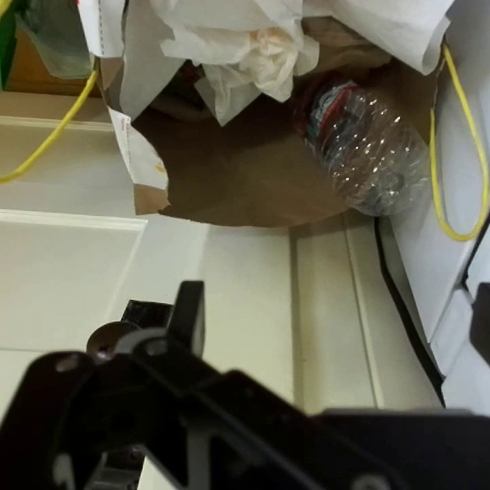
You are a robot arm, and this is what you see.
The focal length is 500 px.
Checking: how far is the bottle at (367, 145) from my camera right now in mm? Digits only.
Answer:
426
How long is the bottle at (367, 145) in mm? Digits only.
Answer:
133
